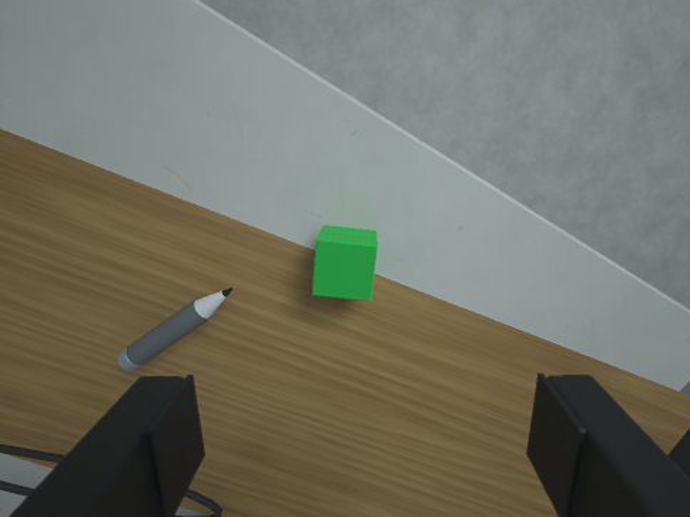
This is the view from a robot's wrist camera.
In the end effector's frame, what displacement reaches the cube near 344,262?
Answer: left by 0.011 meters, up by 0.004 meters, forward by 0.103 meters
Is the marker near 170,331 within a radius of 0.4 meters around the gripper fingertips?
Answer: yes
To center the point at 140,23 on the gripper's axis, what sideways and vertical motion is required?
Answer: left by 0.112 meters, up by 0.120 meters
Let me know if the point at 689,328 or the point at 471,239 is nearer to the fingertips.
Answer: the point at 471,239
Would moving the gripper 0.2 meters in its pointing direction leave it still before the point at 140,23?
Answer: no
